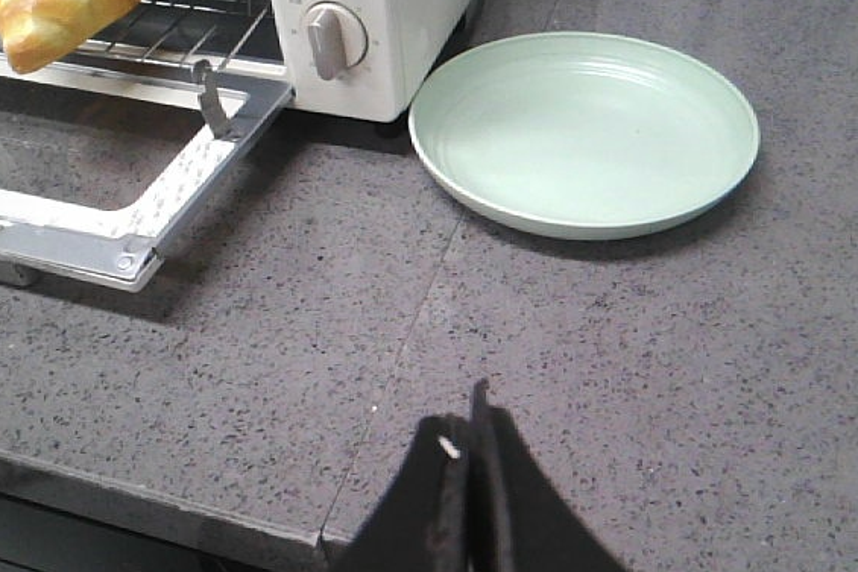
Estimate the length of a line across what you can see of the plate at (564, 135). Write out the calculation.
True size ≈ 19.0 cm
Edges: (412, 135), (758, 135)
Apparent size = 758 - 412 = 346 px
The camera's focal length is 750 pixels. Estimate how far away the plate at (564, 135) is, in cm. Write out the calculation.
Depth = focal length × true size / apparent size = 750 × 19.0 / 346 = 41.2 cm
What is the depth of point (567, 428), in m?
0.31
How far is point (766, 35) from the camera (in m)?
0.55
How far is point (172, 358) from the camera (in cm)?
34.1
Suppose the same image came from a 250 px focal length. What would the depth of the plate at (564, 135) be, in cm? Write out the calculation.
Depth = focal length × true size / apparent size = 250 × 19.0 / 346 = 13.7 cm
